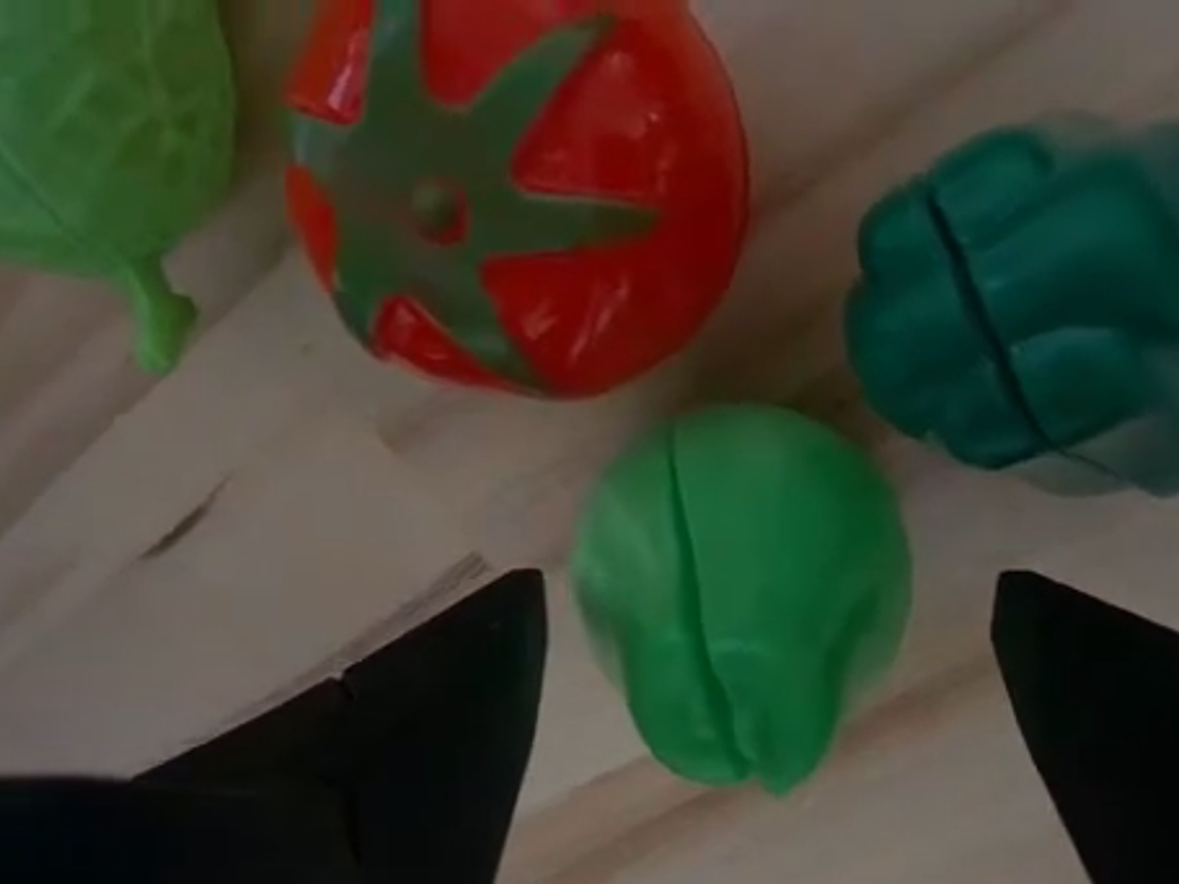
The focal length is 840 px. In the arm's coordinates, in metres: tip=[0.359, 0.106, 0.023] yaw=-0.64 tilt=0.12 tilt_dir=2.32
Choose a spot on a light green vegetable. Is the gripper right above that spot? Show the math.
Light green vegetable: pixel (745, 621)
Going straight down, the gripper lands at: (775, 618)
Offset right in the picture ≈ -0.002 m
Offset up in the picture ≈ 0.008 m
Picture right, in the arm's axes = (cos(yaw), sin(yaw)) = (cos(-0.64), sin(-0.64)) = (0.802, -0.597)
Picture up, in the arm's axes = (-sin(yaw), cos(yaw)) = (0.597, 0.802)
Move = offset right · picture right + offset up · picture up = -0.002 · (0.802, -0.597) + 0.008 · (0.597, 0.802) = (0.003, 0.008) m
Goal = tip + move = (0.359, 0.106) + (0.003, 0.008) = (0.362, 0.114) m
Length of the move = √(0.003² + 0.008²) = 0.009 m
Lined up (within 0.02 m)? 0.009 < 0.02, so yes
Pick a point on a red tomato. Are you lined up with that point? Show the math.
Red tomato: pixel (513, 192)
Going straight down, the gripper lands at: (775, 618)
Offset right in the picture ≈ -0.026 m
Offset up in the picture ≈ 0.053 m
Picture right, in the arm's axes = (cos(yaw), sin(yaw)) = (cos(-0.64), sin(-0.64)) = (0.802, -0.597)
Picture up, in the arm's axes = (-sin(yaw), cos(yaw)) = (0.597, 0.802)
Move = offset right · picture right + offset up · picture up = -0.026 · (0.802, -0.597) + 0.053 · (0.597, 0.802) = (0.011, 0.058) m
Goal = tip + move = (0.359, 0.106) + (0.011, 0.058) = (0.370, 0.164) m
Length of the move = √(0.011² + 0.058²) = 0.059 m
Lined up (within 0.02 m)? 0.059 ≥ 0.02, so no
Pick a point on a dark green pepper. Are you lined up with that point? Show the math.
Dark green pepper: pixel (1082, 295)
Going straight down, the gripper lands at: (775, 618)
Offset right in the picture ≈ 0.027 m
Offset up in the picture ≈ 0.045 m
Picture right, in the arm's axes = (cos(yaw), sin(yaw)) = (cos(-0.64), sin(-0.64)) = (0.802, -0.597)
Picture up, in the arm's axes = (-sin(yaw), cos(yaw)) = (0.597, 0.802)
Move = offset right · picture right + offset up · picture up = 0.027 · (0.802, -0.597) + 0.045 · (0.597, 0.802) = (0.049, 0.020) m
Goal = tip + move = (0.359, 0.106) + (0.049, 0.020) = (0.408, 0.126) m
Length of the move = √(0.049² + 0.020²) = 0.053 m
Lined up (within 0.02 m)? 0.053 ≥ 0.02, so no
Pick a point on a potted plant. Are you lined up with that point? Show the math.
Potted plant: pixel (45, 117)
Going straight down, the gripper lands at: (775, 618)
Offset right in the picture ≈ -0.083 m
Offset up in the picture ≈ 0.061 m
Picture right, in the arm's axes = (cos(yaw), sin(yaw)) = (cos(-0.64), sin(-0.64)) = (0.802, -0.597)
Picture up, in the arm's axes = (-sin(yaw), cos(yaw)) = (0.597, 0.802)
Move = offset right · picture right + offset up · picture up = -0.083 · (0.802, -0.597) + 0.061 · (0.597, 0.802) = (-0.030, 0.098) m
Goal = tip + move = (0.359, 0.106) + (-0.030, 0.098) = (0.329, 0.204) m
Length of the move = √((-0.030)² + 0.098²) = 0.102 m
Lined up (within 0.02 m)? 0.102 ≥ 0.02, so no
